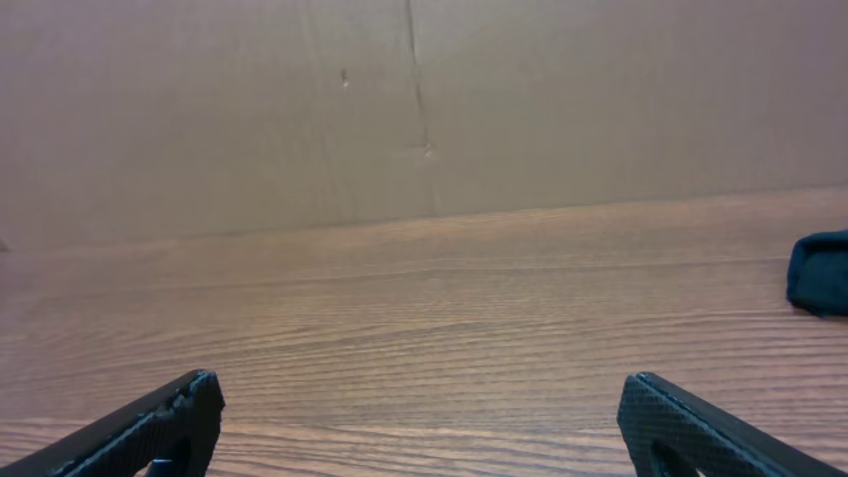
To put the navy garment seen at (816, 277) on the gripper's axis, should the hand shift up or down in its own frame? Down.
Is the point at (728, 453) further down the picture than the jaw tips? Yes.
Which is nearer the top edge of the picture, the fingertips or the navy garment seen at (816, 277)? The navy garment seen at (816, 277).
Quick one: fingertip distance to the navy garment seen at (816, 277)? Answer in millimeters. 405 mm.
